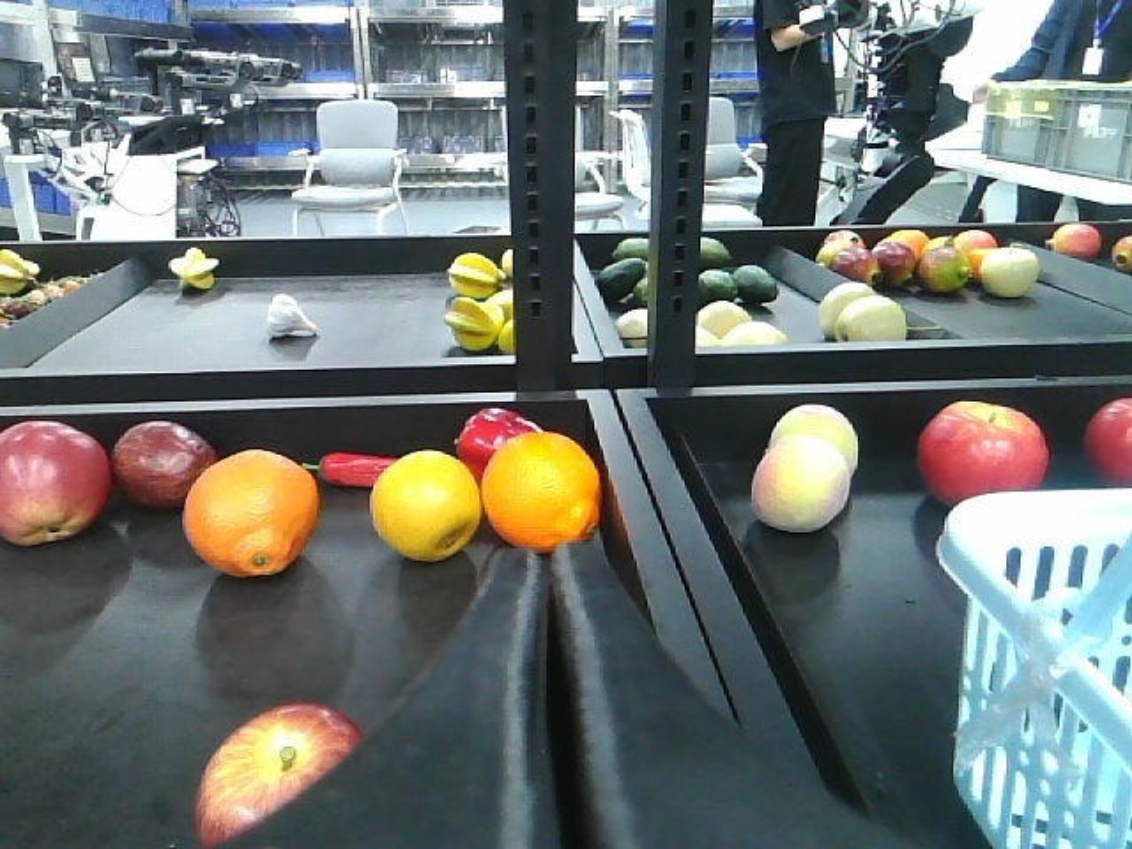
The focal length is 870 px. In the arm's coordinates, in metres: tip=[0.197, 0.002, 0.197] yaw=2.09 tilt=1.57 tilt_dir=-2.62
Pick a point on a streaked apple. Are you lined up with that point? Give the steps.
Streaked apple: pixel (275, 772)
Going straight down, the gripper lands: below the image
Gap right in the image ≈ -0.111 m
Gap up in the image ≈ 0.193 m
Image right, in the arm's axes = (cos(yaw), sin(yaw)) = (cos(2.09), sin(2.09)) = (-0.496, 0.868)
Image up, in the arm's axes = (-sin(yaw), cos(yaw)) = (-0.868, -0.496)
Move = gap right × image right + gap up × image up = -0.111 × (-0.496, 0.868) + 0.193 × (-0.868, -0.496) = (-0.112, -0.192) m
Goal = tip + move = (0.197, 0.002) + (-0.112, -0.192) = (0.085, -0.190) m
Distance to move = √((-0.112)² + (-0.192)²) = 0.222 m
Lined up (within 0.02 m)? 0.222 ≥ 0.02, so no
